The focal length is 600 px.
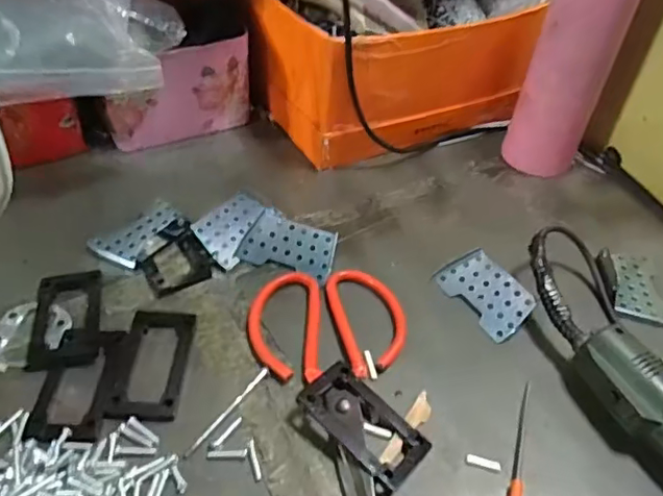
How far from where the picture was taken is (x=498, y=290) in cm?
44.1

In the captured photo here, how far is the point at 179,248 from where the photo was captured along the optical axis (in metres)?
0.46

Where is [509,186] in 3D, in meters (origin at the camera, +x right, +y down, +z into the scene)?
(0.165, -0.058, 0.558)

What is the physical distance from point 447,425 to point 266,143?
31.9cm

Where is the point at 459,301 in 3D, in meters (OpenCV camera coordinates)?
(0.094, 0.040, 0.444)

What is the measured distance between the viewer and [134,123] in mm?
528

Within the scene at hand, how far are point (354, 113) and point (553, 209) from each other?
19.2 cm

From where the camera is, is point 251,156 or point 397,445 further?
point 251,156

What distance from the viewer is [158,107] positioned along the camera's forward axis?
534mm

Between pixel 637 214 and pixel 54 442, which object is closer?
pixel 54 442

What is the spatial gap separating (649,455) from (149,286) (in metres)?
0.34

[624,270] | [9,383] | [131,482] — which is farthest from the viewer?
[624,270]

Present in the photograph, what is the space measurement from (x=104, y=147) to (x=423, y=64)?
29.8cm

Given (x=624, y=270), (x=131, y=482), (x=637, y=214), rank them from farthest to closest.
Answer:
(x=637, y=214), (x=624, y=270), (x=131, y=482)

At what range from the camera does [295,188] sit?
1.719 feet

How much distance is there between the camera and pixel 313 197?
20.31 inches

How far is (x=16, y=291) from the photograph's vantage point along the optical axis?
418mm

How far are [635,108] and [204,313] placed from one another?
0.42 meters

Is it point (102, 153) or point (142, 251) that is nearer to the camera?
point (142, 251)

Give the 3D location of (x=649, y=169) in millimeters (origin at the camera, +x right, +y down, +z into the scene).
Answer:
(293, -72, 552)

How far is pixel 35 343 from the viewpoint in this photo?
1.271 ft

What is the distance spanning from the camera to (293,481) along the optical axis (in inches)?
13.17

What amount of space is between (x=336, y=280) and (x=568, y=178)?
26.8 centimetres
